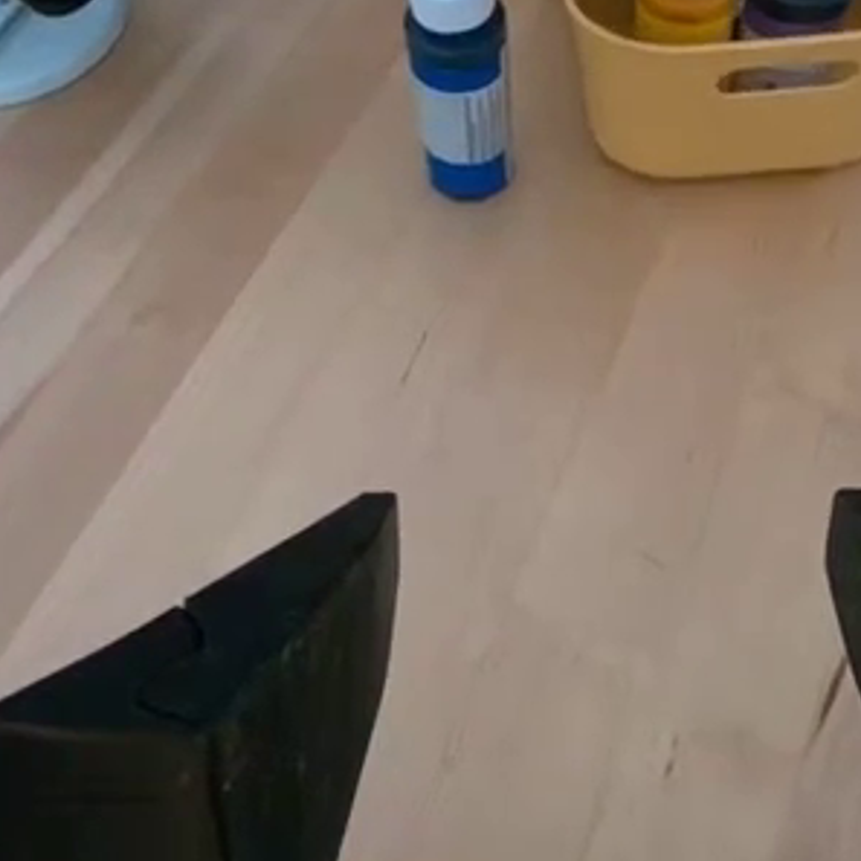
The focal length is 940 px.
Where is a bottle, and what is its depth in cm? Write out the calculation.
Location: (453, 18)
Edges: (410, 47), (502, 43)
Span in pixels = sqrt((502 - 410)**2 + (47 - 43)**2) = 92 px
True span ~ 3.1 cm
Distance from the camera = focal length * true span / span in pixels = 940 * 3.1 / 92 = 31.7 cm
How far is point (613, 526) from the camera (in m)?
0.30
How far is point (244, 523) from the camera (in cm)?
30.8
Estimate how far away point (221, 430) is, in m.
0.33
